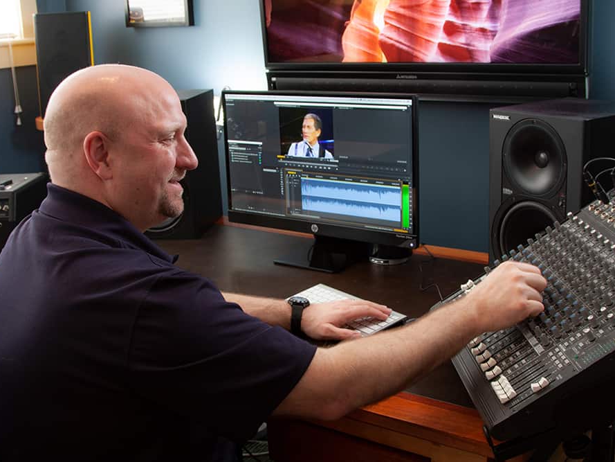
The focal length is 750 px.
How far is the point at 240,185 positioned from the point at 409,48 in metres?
0.66

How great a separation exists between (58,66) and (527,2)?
1.77 meters

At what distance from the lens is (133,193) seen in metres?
1.23

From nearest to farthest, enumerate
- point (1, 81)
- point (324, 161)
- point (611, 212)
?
point (611, 212) → point (324, 161) → point (1, 81)

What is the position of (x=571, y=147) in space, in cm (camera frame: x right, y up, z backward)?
(52, 16, -146)

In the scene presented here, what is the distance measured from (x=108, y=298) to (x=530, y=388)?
61cm

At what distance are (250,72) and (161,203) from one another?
4.89 ft

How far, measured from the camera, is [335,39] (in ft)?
7.72

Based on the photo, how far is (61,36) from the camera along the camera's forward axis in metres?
2.83

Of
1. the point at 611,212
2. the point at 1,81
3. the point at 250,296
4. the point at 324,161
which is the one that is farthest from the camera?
the point at 1,81

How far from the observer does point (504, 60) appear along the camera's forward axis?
6.66 ft

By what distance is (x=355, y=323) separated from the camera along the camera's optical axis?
148 centimetres

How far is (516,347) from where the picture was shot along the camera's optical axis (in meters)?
1.18

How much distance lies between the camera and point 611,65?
1958 mm

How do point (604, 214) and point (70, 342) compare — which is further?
point (604, 214)

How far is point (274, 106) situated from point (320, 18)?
552mm

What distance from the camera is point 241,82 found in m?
2.71

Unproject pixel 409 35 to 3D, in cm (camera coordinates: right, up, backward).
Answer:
(30, 58, -221)

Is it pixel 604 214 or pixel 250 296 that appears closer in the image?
pixel 604 214

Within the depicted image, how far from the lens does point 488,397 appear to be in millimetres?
1127

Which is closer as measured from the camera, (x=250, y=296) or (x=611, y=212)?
(x=611, y=212)

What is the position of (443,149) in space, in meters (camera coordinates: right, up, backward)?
(0.42, 0.25, -2.31)

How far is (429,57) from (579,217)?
952 millimetres
